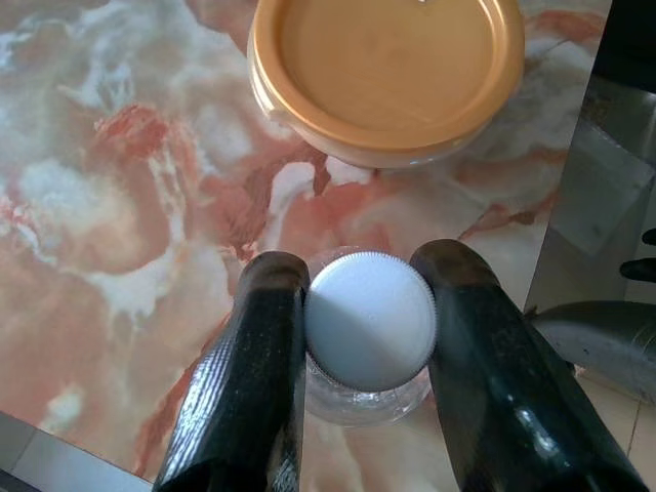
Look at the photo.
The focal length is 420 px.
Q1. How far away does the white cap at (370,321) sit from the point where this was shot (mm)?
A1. 81 mm

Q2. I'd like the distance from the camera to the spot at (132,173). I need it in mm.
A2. 241 mm

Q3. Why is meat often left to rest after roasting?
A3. Resting lets the juices settle back through the meat so that fewer run out when it is cut.

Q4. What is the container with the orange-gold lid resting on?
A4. It is resting on a surface with a marble-like pattern.

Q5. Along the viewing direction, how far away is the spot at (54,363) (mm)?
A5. 214 mm

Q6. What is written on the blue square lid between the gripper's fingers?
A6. The lid between the fingers is white and round, not blue and square, and no writing is visible on it.

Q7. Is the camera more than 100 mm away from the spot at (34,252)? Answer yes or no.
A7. yes

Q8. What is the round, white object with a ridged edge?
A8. It is a screw-on cap on a clear container.

